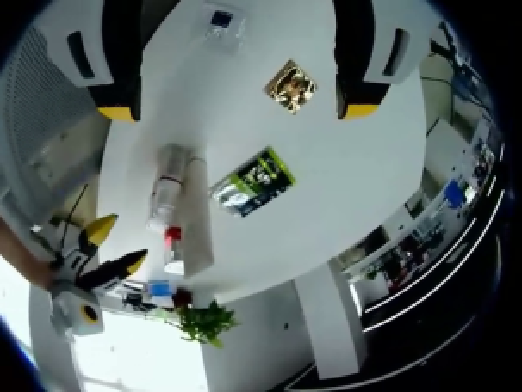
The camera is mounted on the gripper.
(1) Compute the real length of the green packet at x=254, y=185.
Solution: Approximately 156 millimeters.
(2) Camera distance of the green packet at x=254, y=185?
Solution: Roughly 334 millimeters.
